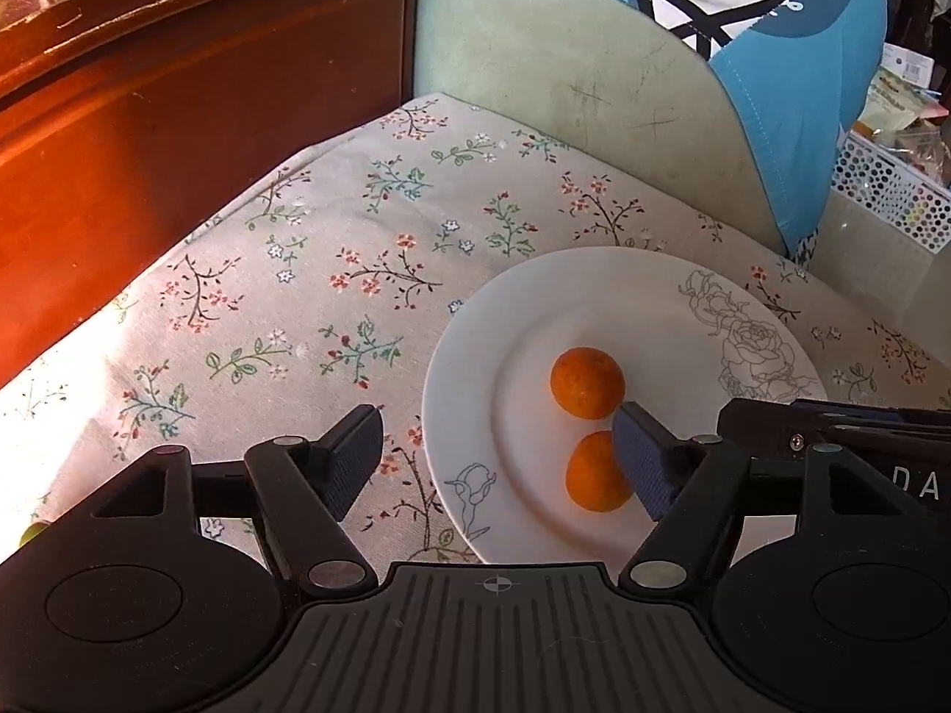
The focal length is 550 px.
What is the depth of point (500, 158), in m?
0.37
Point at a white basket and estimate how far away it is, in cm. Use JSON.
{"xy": [867, 173], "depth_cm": 98.2}
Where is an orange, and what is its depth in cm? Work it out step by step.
Position in the image: (586, 376)
Edge pixels: (572, 414), (603, 352)
Span in pixels = √((603 - 572)² + (414 - 352)²) = 69 px
Physical span ≈ 3.0 cm
Depth = focal length · physical span / span in pixels = 550 · 3.0 / 69 = 23.9 cm
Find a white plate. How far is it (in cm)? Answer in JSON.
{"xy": [691, 343], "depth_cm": 27.9}
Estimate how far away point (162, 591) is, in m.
0.05
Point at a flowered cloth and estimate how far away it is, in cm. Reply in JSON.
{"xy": [312, 300], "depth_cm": 28.1}
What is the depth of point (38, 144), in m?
0.19
